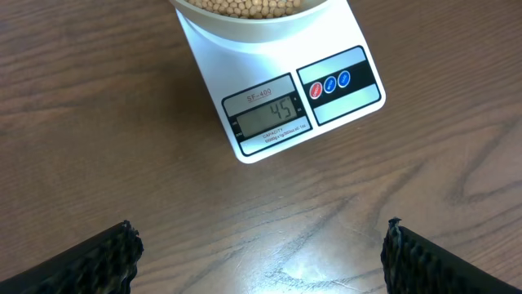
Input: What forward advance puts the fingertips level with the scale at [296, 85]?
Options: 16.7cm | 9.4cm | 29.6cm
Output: 16.7cm
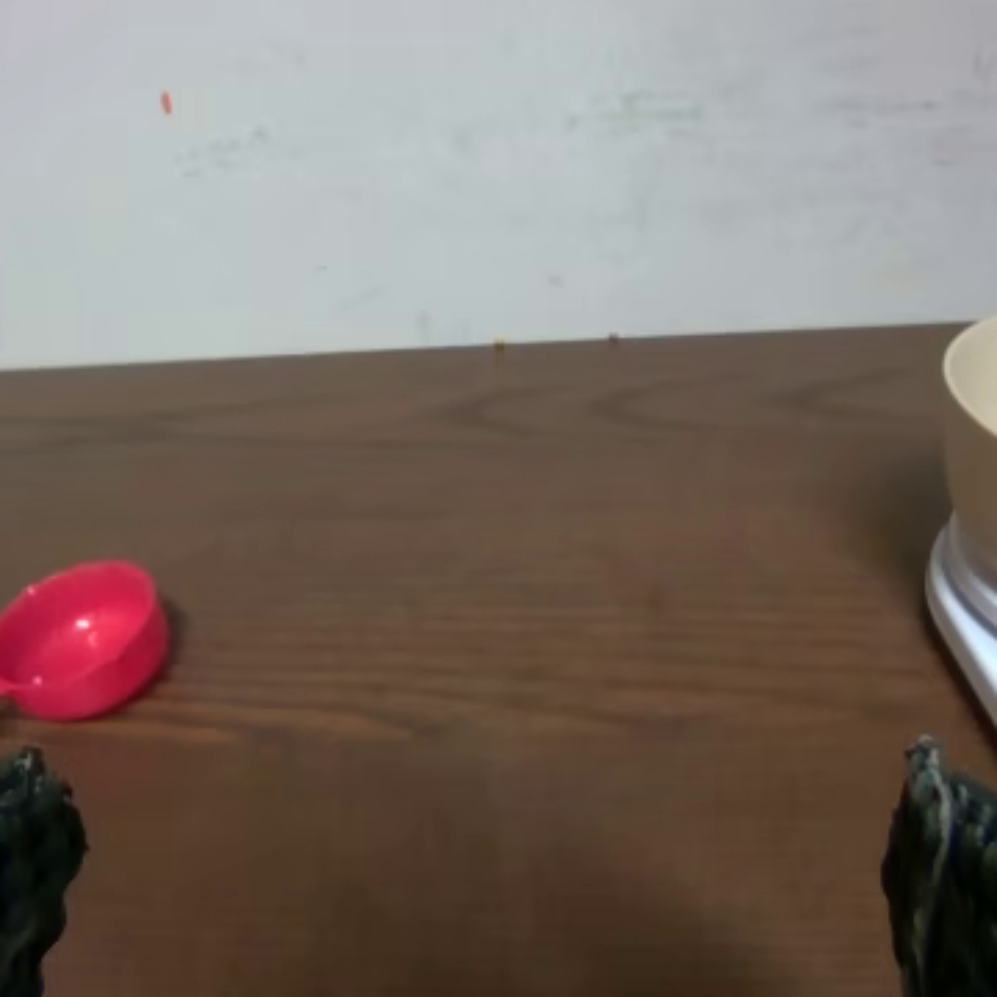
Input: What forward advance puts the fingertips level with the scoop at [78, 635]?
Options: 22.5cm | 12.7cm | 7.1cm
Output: 22.5cm
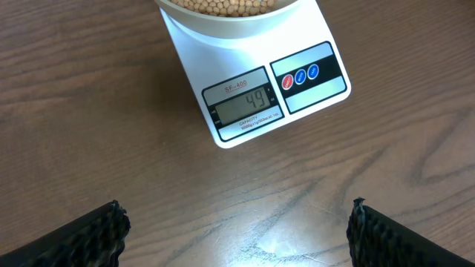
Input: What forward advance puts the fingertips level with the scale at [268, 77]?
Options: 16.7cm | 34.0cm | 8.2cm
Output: 16.7cm
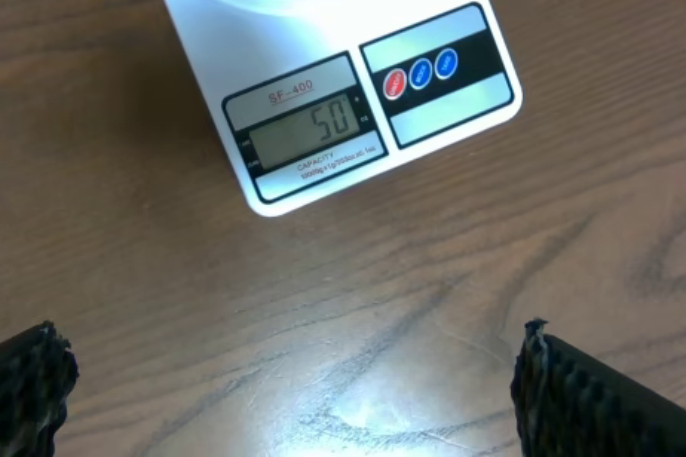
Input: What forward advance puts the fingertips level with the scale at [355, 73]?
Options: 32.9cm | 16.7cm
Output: 16.7cm
